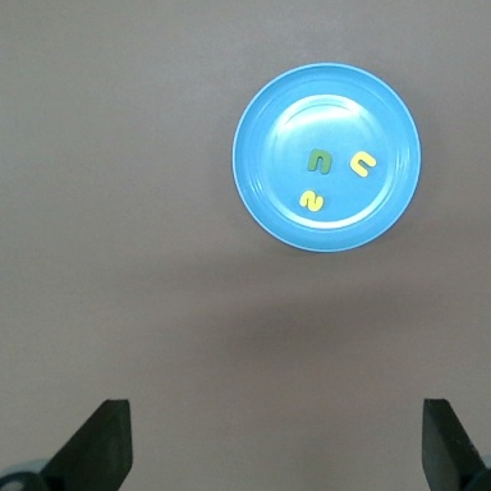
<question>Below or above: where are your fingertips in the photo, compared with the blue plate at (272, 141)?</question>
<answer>The fingertips appear below the blue plate at (272, 141) in the photo.</answer>
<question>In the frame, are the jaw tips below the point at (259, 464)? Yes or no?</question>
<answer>No.</answer>
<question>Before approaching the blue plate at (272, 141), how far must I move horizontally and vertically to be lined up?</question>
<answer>Shift it 1.2 in left and 4.6 in up.</answer>
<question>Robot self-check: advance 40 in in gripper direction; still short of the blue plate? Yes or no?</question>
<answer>No</answer>
